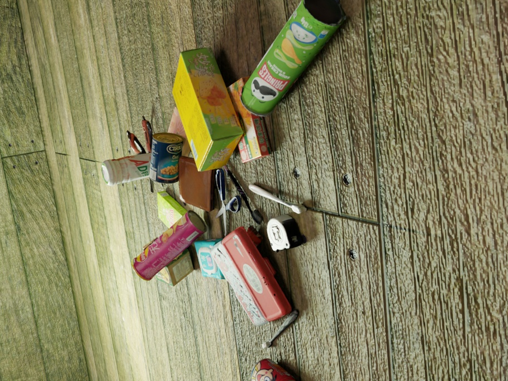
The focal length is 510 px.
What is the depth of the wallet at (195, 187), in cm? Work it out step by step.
Opposite edges: (193, 158), (193, 206)
True size ≈ 11.5 cm
Size in the image = 206 − 158 = 48 px
Distance from the camera = focal length × true size ÷ size in the image = 510 × 11.5 ÷ 48 = 122.2 cm
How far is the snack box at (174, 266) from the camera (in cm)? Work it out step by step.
Opposite edges: (155, 279), (189, 251)
True size ≈ 12.0 cm
Size in the image = √((189 − 155)² + (279 − 251)²) = 44 px
Distance from the camera = focal length × true size ÷ size in the image = 510 × 12.0 ÷ 44 = 139.1 cm
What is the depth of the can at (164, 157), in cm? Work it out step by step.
Opposite edges: (168, 132), (162, 183)
True size ≈ 12.4 cm
Size in the image = √((168 − 162)² + (183 − 132)²) = 51 px
Distance from the camera = focal length × true size ÷ size in the image = 510 × 12.4 ÷ 51 = 124.0 cm
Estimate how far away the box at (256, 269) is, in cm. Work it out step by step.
Opposite edges: (229, 233), (273, 320)
True size ≈ 20.8 cm
Size in the image = √((273 − 229)² + (320 − 233)²) = 97 px
Distance from the camera = focal length × true size ÷ size in the image = 510 × 20.8 ÷ 97 = 109.4 cm
